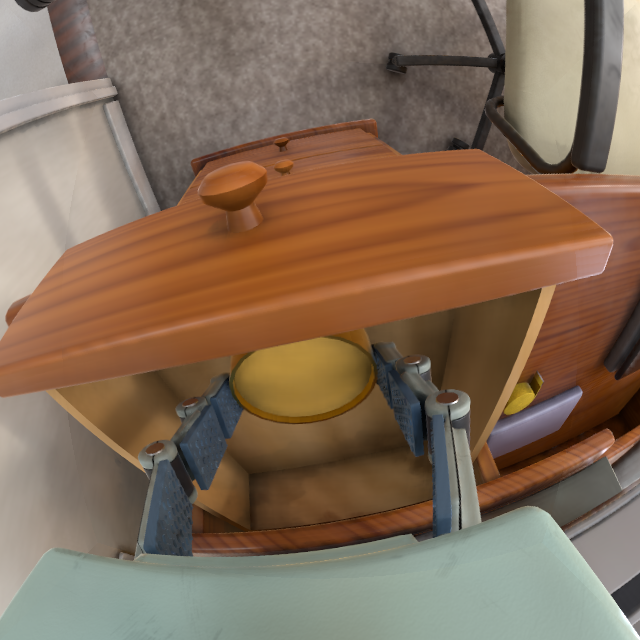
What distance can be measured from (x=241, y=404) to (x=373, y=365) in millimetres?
76

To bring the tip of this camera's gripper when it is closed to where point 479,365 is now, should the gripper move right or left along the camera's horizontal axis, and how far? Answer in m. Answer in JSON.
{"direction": "right", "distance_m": 0.106}

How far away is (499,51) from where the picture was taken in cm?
50.7

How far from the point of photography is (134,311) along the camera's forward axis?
8.4 centimetres

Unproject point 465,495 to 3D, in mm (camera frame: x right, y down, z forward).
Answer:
(37, 44, 69)

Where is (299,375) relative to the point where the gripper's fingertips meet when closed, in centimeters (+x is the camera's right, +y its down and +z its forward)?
(-0.3, -0.8, 0.6)

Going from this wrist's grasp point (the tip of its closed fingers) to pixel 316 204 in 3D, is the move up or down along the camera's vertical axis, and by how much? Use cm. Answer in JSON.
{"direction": "up", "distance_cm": 7.8}

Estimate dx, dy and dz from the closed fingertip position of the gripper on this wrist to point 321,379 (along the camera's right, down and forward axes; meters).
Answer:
(0.009, -0.005, 0.011)

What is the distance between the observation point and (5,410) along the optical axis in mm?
261

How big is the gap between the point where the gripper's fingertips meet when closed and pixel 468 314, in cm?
11.0

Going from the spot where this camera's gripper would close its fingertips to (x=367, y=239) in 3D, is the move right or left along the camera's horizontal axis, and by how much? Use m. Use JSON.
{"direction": "right", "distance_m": 0.021}

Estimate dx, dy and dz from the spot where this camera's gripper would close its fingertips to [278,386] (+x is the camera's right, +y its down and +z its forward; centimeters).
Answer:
(-1.5, -0.1, 1.0)

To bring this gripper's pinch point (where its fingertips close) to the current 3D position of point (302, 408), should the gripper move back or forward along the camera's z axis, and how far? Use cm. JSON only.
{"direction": "forward", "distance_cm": 2.8}

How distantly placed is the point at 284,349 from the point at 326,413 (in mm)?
66

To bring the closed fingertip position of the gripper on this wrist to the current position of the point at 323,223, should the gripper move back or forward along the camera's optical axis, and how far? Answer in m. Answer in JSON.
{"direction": "back", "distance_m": 0.067}

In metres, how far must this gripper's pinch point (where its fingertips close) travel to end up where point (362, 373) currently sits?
0.03

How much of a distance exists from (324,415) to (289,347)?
0.07 meters

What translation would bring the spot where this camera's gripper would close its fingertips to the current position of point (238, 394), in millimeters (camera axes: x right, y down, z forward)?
(-37, 4, 10)

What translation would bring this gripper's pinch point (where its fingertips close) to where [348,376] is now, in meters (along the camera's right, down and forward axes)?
(0.024, -0.006, 0.012)

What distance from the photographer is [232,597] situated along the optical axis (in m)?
0.03
